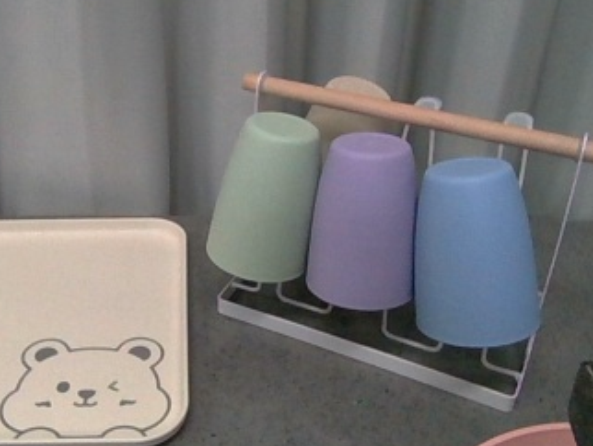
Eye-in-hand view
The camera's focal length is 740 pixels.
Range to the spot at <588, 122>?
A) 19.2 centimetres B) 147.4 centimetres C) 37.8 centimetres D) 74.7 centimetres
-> D)
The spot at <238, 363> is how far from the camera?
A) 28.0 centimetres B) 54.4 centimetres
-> B)
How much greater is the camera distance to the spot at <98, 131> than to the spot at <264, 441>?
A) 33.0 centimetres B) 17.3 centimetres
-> B)
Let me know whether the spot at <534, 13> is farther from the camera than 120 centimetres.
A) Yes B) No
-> B)
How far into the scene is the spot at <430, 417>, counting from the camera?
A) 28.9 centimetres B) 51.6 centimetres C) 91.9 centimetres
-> B)
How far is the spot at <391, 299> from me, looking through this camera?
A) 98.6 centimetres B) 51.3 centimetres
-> B)
